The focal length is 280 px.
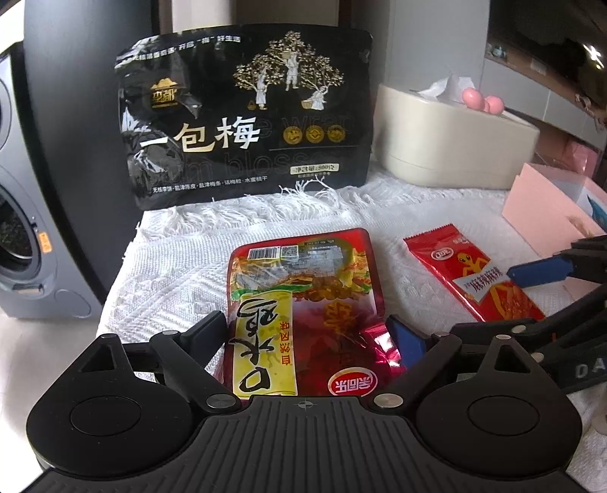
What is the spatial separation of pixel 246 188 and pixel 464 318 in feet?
0.678

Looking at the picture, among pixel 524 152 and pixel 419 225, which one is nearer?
pixel 419 225

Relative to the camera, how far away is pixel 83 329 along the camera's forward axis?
0.705 metres

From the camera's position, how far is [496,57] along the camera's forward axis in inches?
33.83

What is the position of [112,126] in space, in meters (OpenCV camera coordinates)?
(-0.368, -0.234, 0.415)

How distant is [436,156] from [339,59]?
138 mm

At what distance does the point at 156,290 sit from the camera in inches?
6.66

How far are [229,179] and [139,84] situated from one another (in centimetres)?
12.6

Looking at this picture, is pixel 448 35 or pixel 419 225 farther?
pixel 448 35

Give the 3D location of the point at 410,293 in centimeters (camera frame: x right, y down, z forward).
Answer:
(6.8, 2.8, 17.4)

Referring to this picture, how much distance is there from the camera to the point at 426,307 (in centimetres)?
16.5

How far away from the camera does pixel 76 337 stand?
26.81 inches

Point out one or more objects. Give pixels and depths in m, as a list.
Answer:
- large black plum bag (243,118): 0.226 m
- cream tissue box (455,140): 0.251 m
- cloth-covered table (171,266): 0.188 m

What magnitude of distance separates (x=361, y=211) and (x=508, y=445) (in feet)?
0.712

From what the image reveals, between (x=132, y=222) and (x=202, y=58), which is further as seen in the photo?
(x=132, y=222)

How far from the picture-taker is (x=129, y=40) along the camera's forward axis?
12.41 inches

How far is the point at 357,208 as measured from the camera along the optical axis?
244 mm

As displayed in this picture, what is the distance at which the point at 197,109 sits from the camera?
21.3cm
